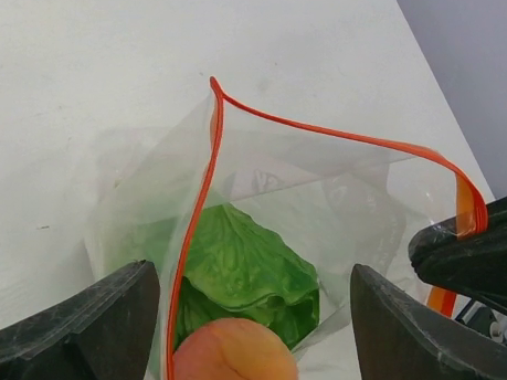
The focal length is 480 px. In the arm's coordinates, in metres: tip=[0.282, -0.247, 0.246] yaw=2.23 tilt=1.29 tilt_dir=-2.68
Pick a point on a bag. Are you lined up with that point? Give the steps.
Bag: at (125, 191)
Spot straight below the gripper: (69, 335)
Offset right in the image ≈ 0.027 m
Offset up in the image ≈ 0.116 m
Image right, in the arm's axes = (cos(yaw), sin(yaw)) = (cos(2.23), sin(2.23)) = (-0.612, 0.790)
Image up, in the arm's axes = (-sin(yaw), cos(yaw)) = (-0.790, -0.612)
Move = offset right × image right + offset up × image up = 0.027 × (-0.612, 0.790) + 0.116 × (-0.790, -0.612) = (-0.108, -0.050) m
Target = tip + move = (0.282, -0.247) + (-0.108, -0.050) = (0.174, -0.297) m
Distance to move = √((-0.108)² + (-0.050)²) = 0.119 m
Lined up (within 0.02 m)? 0.119 ≥ 0.02, so no
